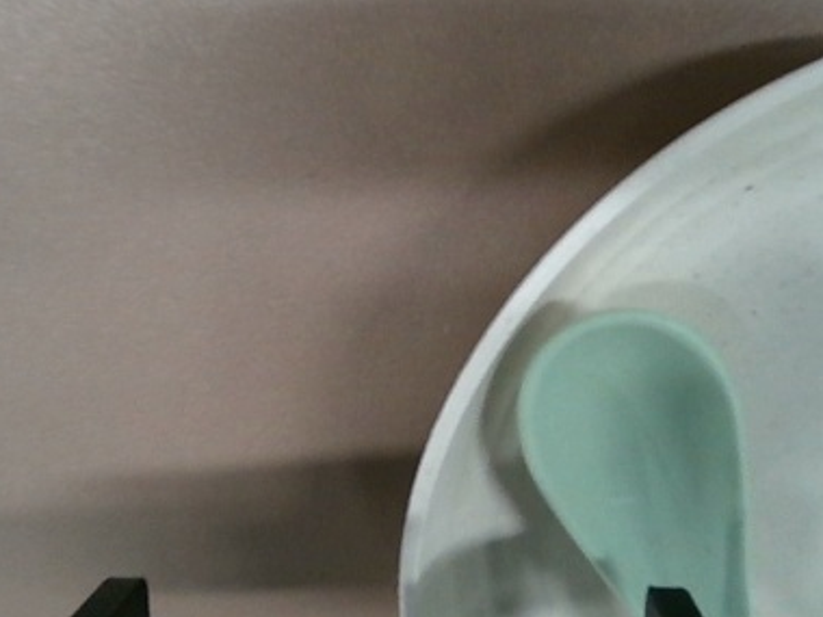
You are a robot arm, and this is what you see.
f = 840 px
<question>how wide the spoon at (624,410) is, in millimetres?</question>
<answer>~36 millimetres.</answer>
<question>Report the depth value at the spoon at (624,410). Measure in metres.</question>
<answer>~0.150 metres.</answer>
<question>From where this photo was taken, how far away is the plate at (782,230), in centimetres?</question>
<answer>~14.2 centimetres.</answer>
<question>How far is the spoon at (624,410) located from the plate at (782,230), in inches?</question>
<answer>~1.6 inches.</answer>
